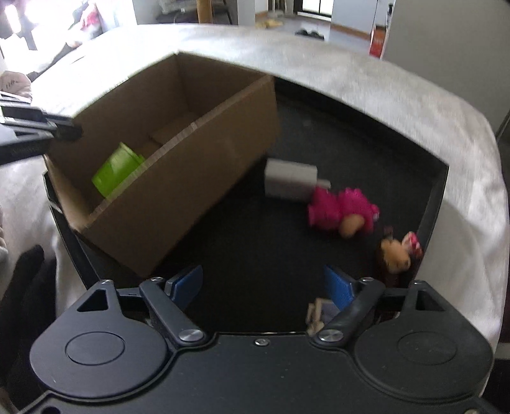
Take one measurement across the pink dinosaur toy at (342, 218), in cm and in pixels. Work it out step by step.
Physical span ≈ 4.0 cm
Endpoints: (342, 236), (344, 190)
Span in the image = √((344 - 342)² + (236 - 190)²) = 46 px
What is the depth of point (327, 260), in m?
0.19
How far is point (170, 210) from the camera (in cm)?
16.1
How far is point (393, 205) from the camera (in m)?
0.22
